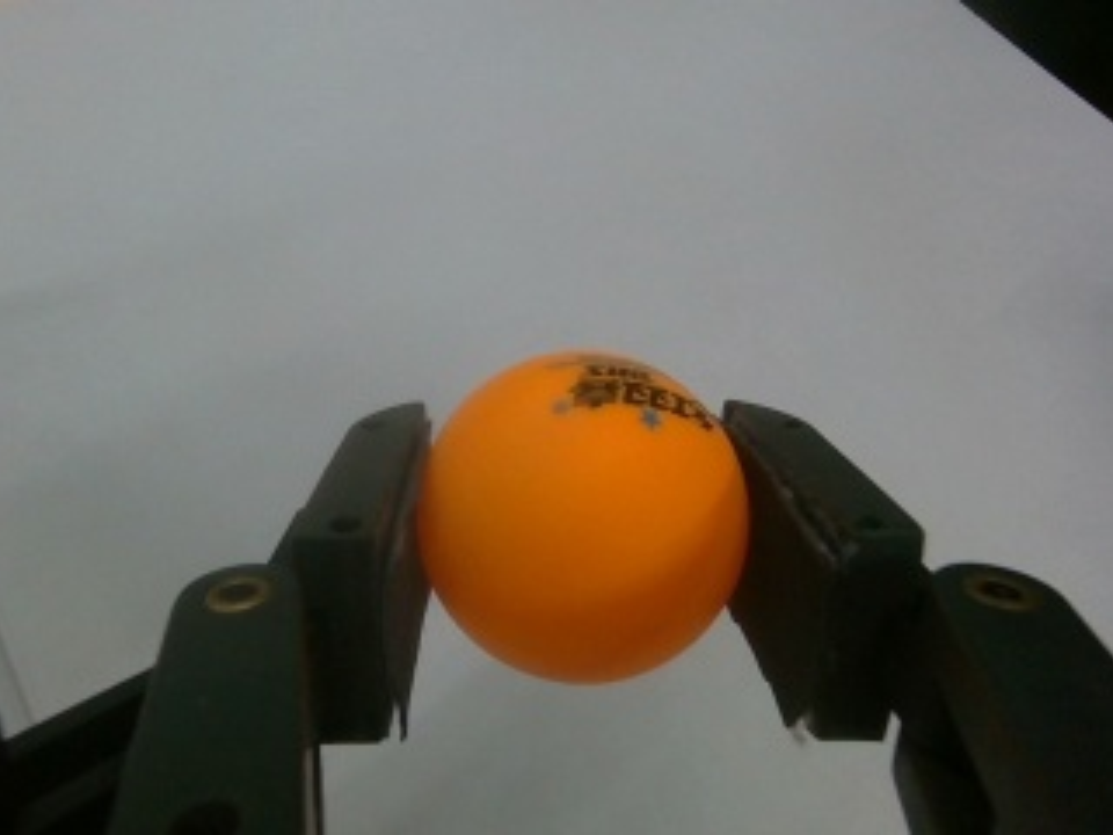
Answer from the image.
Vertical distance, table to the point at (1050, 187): 0.0 in
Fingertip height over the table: 3.7 in
